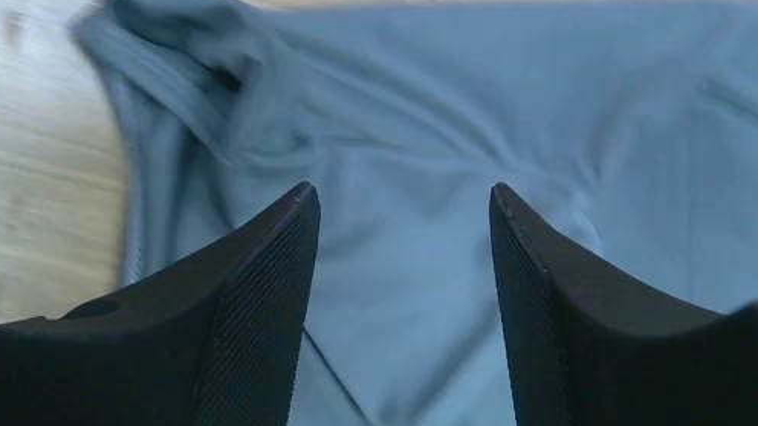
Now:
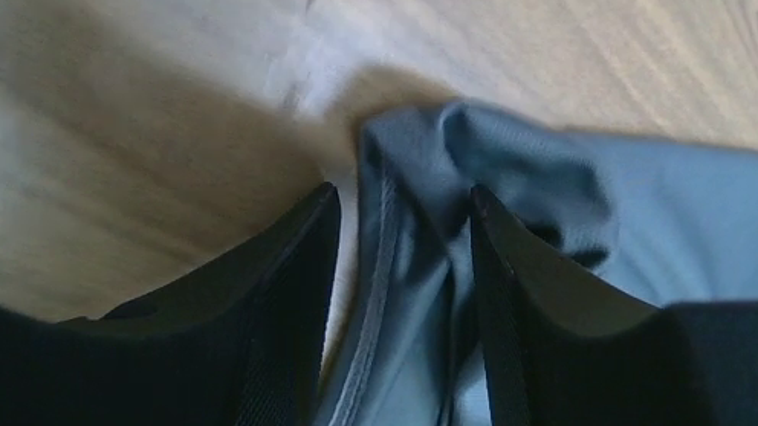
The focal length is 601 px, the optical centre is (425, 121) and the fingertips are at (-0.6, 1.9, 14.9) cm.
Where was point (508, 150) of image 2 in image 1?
[173, 13]
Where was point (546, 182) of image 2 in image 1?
[218, 31]
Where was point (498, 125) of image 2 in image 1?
out of view
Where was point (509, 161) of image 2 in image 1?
[181, 21]
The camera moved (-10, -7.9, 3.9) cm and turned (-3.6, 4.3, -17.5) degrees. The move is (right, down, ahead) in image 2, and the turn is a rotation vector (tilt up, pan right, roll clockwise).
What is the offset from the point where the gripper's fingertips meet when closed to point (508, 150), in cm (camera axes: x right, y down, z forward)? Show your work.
Same point in image 1: (173, 13)
Lens distortion: small
Without the rotation = (173, 13) rotated by (3.6, -4.3, 17.5) degrees = (167, -112)
Disparity in x = 167 - 508 = -341 px
Pixels from centre = 167 - 425 = -258 px
Depth = (focal length · move right - pixels from centre · move ahead) / disparity = (601 · (-10) - (-258) · 3.9) / (-341) = (-6010 - (-1006.2)) / (-341) = -5003.8 / (-341) = 14.7 cm
Right of the camera = (x - centre x) · depth / focal length = (508 - 425) · 14.7 / 601 = 2.0 cm
Down from the camera = (y - centre y) · depth / focal length = (150 - 121) · 14.7 / 601 = 0.7 cm
From the fingertips = (right, down, depth) - fingertips = (2.0, 0.7, 14.7) - (-0.6, 1.9, 14.9) = (2.6, -1.2, -0.2) cm
If I closed now, would that point be between the fingertips? maybe
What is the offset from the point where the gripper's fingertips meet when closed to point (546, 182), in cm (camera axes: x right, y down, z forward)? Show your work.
Same point in image 1: (218, 31)
Lens distortion: small
Without the rotation = (218, 31) rotated by (3.6, -4.3, 17.5) degrees = (208, -78)
Disparity in x = 208 - 546 = -338 px
Pixels from centre = 208 - 425 = -217 px
Depth = (focal length · move right - pixels from centre · move ahead) / disparity = (601 · (-10) - (-217) · 3.9) / (-338) = (-6010 - (-846.3)) / (-338) = -5163.7 / (-338) = 15.3 cm
Right of the camera = (x - centre x) · depth / focal length = (546 - 425) · 15.3 / 601 = 3.1 cm
Down from the camera = (y - centre y) · depth / focal length = (182 - 121) · 15.3 / 601 = 1.6 cm
From the fingertips = (right, down, depth) - fingertips = (3.1, 1.6, 15.3) - (-0.6, 1.9, 14.9) = (3.7, -0.3, 0.4) cm
If I closed now, would that point be between the fingertips? maybe
